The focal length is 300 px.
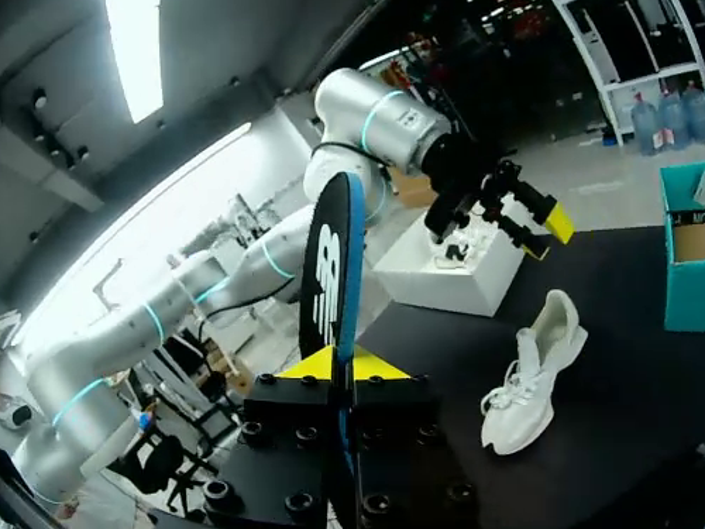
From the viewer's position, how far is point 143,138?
3455 millimetres

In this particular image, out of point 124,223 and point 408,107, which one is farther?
point 124,223

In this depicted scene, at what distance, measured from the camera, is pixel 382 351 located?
31.32 inches

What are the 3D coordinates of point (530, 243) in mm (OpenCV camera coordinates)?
(227, -23, 331)

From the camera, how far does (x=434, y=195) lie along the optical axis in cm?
351.2

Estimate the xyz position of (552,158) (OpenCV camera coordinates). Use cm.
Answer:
(213.1, -107.0, 250.6)

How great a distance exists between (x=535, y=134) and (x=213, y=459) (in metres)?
4.804

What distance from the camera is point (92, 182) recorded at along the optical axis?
3.146 metres

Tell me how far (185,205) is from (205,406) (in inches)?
132.67

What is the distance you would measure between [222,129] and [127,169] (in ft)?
5.711

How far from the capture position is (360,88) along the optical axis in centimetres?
35.9

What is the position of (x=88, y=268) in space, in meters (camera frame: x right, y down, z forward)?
(-4.127, 0.173, 3.317)

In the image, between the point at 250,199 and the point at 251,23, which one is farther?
the point at 250,199

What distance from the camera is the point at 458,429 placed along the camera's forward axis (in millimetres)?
464

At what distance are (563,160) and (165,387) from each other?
4005mm

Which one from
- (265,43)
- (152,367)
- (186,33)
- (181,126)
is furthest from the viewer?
(181,126)

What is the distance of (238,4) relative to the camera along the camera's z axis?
2203 millimetres

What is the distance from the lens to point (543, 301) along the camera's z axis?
559 millimetres

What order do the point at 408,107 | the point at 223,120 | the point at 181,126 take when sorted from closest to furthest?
the point at 408,107 < the point at 181,126 < the point at 223,120

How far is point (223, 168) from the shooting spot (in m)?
4.324

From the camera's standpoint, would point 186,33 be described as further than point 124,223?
No

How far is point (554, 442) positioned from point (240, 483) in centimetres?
48.8

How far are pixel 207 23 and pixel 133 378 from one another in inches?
139.54
